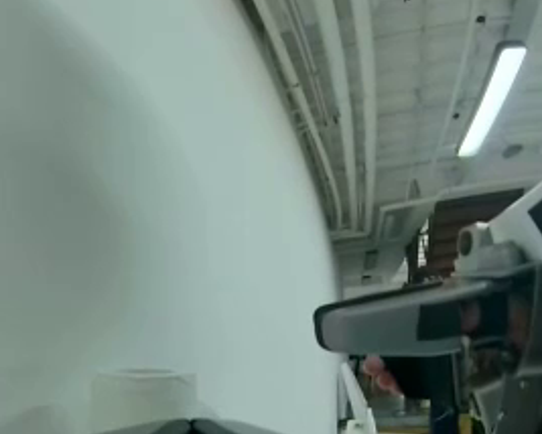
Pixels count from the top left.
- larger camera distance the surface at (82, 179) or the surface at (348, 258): The surface at (348, 258).
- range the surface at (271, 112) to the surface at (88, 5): 94 cm.
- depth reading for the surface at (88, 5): 24 cm.
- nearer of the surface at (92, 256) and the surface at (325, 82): The surface at (92, 256).
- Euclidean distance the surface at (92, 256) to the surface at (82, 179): 6 cm.
